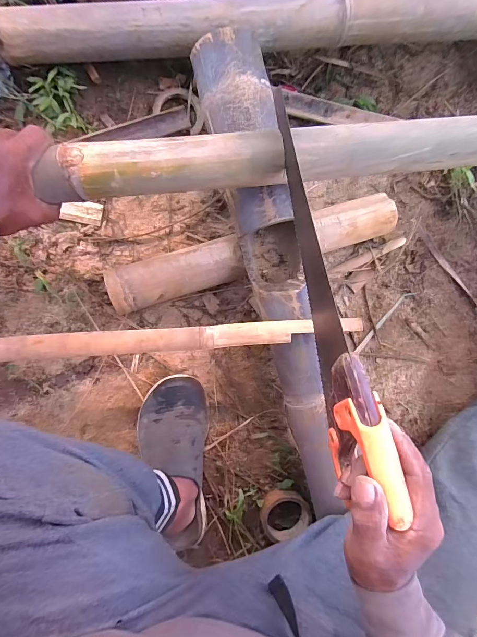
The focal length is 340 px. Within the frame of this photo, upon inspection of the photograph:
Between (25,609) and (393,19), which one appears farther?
(393,19)

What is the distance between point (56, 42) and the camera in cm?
49.7

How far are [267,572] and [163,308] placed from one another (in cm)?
39.3

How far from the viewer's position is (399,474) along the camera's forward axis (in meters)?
0.280

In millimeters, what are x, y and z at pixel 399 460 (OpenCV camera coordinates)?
(132, 117, 283)

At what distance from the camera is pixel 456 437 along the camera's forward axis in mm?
551

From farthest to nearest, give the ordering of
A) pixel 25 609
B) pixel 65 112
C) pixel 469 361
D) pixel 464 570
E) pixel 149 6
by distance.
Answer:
pixel 469 361 → pixel 65 112 → pixel 149 6 → pixel 464 570 → pixel 25 609

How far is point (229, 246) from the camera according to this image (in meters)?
0.527

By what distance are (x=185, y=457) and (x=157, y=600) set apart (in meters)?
0.196

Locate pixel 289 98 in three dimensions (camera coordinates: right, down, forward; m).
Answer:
(0.089, -0.390, 0.606)

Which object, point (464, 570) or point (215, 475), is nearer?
point (464, 570)

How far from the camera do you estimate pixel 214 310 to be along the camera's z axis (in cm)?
57.9

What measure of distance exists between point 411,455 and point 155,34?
0.630 m

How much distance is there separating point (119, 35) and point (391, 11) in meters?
0.401

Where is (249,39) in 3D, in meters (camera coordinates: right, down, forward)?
(0.014, -0.353, 0.433)

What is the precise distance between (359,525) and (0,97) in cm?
73.5

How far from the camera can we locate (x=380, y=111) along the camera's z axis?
65.1 cm

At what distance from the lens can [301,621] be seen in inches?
15.06

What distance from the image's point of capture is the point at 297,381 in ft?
1.585

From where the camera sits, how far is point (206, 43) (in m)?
0.436

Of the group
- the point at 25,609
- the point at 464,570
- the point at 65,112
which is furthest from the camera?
the point at 65,112

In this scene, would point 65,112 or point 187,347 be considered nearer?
point 187,347

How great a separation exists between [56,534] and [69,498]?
26mm
